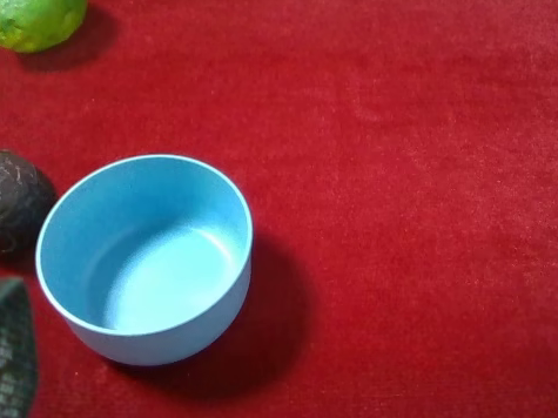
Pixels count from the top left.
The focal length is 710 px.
Query: I need to center on the dark purple rough-skinned fruit at pixel column 0, row 197. Shift left or right?
Result: left
Query: What's the fingertip-to-target distance if the target is the bowl at pixel column 143, row 248? I need it in cm.
Result: approx. 32.4 centimeters
Query: How much does the wrist need to advance for the fingertips to be even with the dark purple rough-skinned fruit at pixel column 0, row 197? I need it in cm.
Result: approx. 26.8 centimeters
